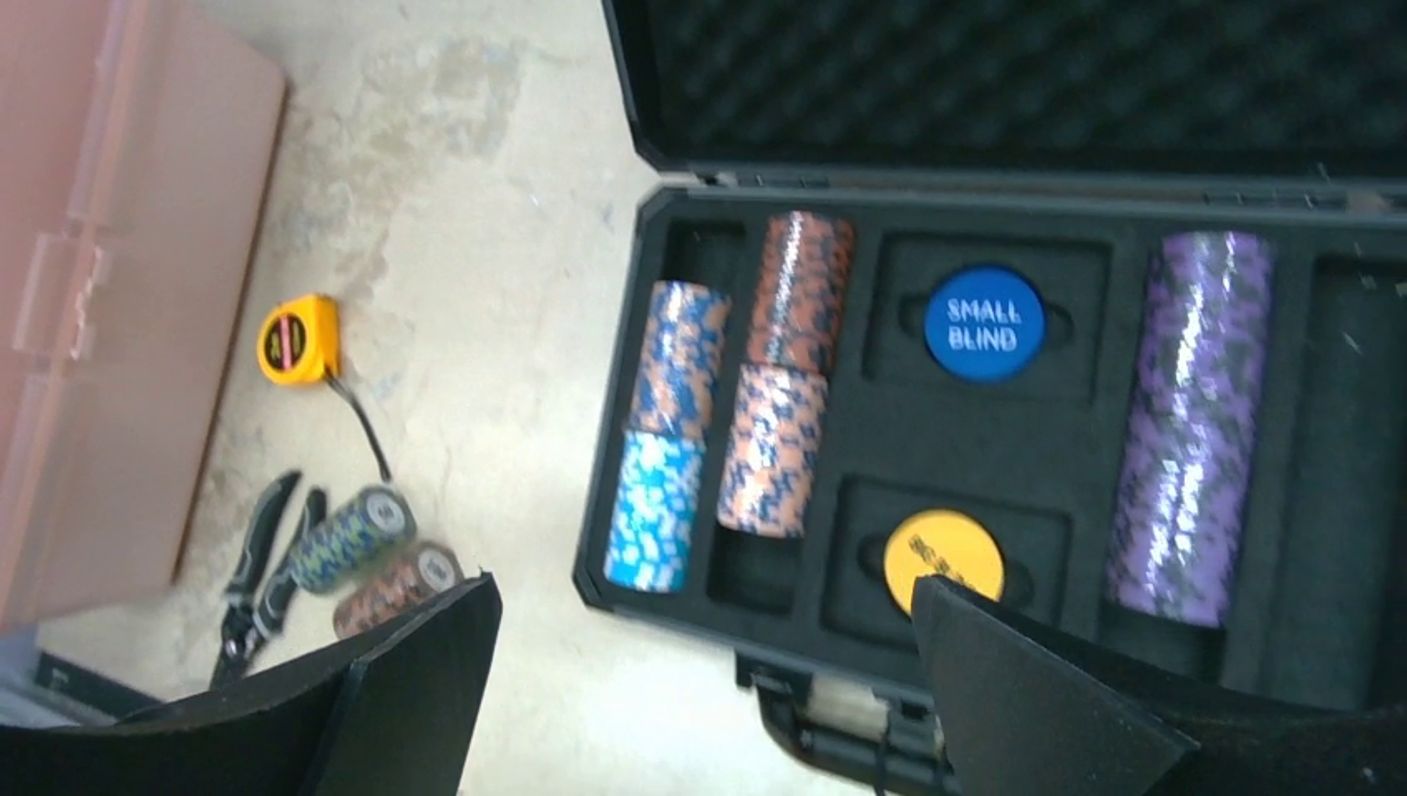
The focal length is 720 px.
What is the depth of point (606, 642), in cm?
39.7
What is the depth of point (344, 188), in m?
0.505
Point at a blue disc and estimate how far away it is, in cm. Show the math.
Location: (983, 322)
Endpoints: (920, 324), (1047, 324)
Size in pixels = 1047 − 920 = 127 px
Real size ≈ 5.2 cm
Distance = focal length × real size / size in pixels = 720 × 5.2 / 127 = 29.5 cm
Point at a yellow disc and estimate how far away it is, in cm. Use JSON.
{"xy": [939, 556], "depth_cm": 30.5}
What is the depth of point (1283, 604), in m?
0.259
